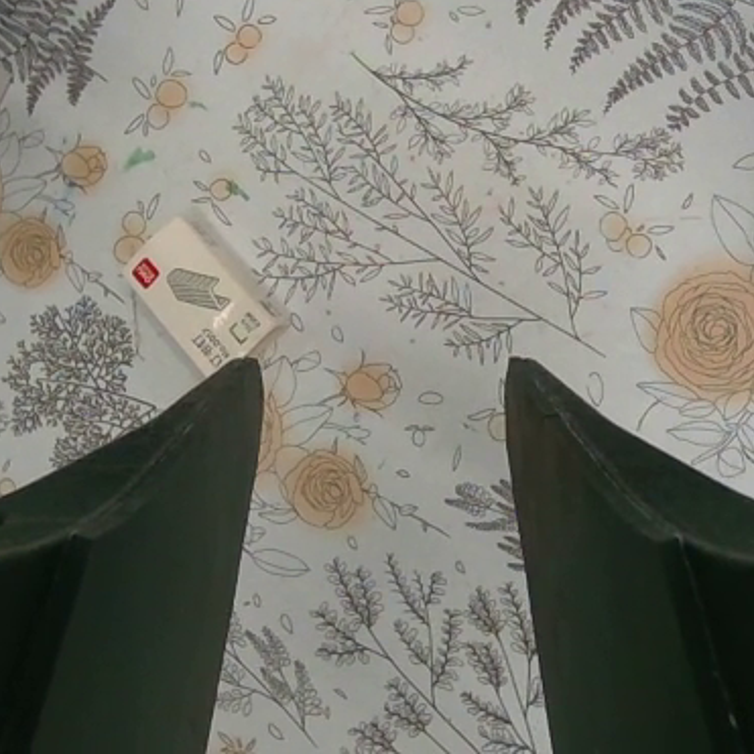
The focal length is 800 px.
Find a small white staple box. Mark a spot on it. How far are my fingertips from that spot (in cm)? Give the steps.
Where the fingertips would meet: at (381, 378), depth: about 14.9 cm
Small white staple box: at (181, 275), depth: about 27.7 cm
Ahead = object depth - fingertip depth = 27.7 - 14.9 = 12.8 cm
Right of the fingertips: about -7.0 cm
Down from the fingertips: about -1.9 cm
Straight-line distance = sqrt(ahead^2 + right^2 + down^2) = sqrt(12.8^2 + (-7.0)^2 + (-1.9)^2) = 14.7 cm
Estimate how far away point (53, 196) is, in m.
0.308
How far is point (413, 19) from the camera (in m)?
0.287
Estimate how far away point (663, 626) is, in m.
0.064
